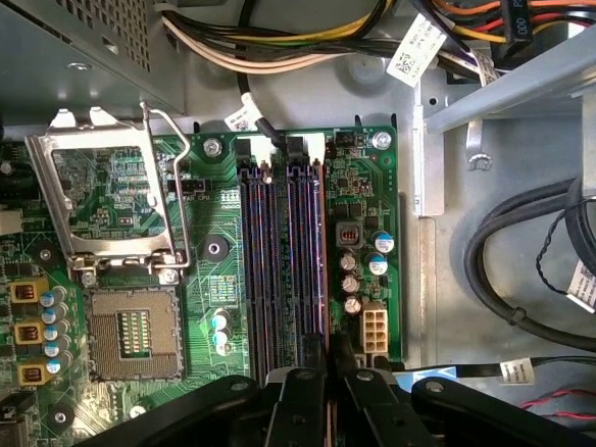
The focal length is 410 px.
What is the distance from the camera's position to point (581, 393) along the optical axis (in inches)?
7.54

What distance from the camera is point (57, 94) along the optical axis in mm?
131

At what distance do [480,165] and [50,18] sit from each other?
13.6cm

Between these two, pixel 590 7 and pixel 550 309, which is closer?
pixel 590 7

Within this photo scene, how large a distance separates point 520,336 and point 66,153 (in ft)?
0.726

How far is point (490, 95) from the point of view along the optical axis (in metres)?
0.114

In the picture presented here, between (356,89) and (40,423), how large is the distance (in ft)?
0.688

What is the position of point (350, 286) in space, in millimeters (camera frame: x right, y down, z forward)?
(21, 26, 165)

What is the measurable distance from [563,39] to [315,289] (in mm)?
141

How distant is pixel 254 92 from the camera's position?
0.179 m

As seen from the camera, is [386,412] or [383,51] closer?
[386,412]

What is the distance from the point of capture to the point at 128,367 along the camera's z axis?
0.179m

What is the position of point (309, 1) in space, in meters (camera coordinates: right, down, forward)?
(0.005, -0.098, 0.176)

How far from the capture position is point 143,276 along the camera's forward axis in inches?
6.90

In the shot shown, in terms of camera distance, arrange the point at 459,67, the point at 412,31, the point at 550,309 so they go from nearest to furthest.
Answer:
1. the point at 412,31
2. the point at 459,67
3. the point at 550,309

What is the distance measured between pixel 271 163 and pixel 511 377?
135mm

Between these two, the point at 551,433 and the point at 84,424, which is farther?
the point at 84,424

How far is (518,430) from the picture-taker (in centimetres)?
8.5

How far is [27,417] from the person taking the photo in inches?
7.23

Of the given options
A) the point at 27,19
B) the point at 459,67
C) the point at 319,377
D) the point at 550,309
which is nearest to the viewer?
the point at 27,19

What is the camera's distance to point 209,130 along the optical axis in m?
0.181

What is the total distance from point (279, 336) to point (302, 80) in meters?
0.113

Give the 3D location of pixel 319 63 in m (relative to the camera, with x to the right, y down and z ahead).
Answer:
(0.010, -0.071, 0.179)
